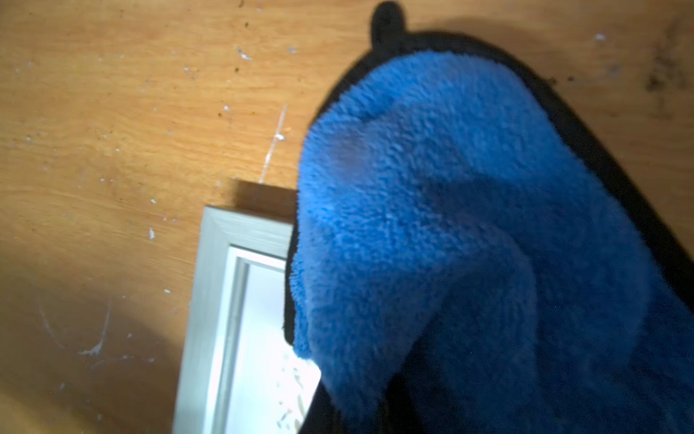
Q: Calculate the distance from the spot at <472, 107> to the spot at <170, 185>. (Unit: m) Answer in JSON.
A: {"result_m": 0.179}
Q: Tell me the distance between the spot at <265, 193> and the spot at <197, 69>. (Unit: m) Answer in JSON.
A: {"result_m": 0.092}
Q: Need depth of the spot at <89, 137> from the camera. (Unit: m) Answer in JSON.
A: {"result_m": 0.186}
Q: How far does the camera sit from the spot at <472, 107> (m)? Answer in JSON.
A: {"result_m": 0.084}
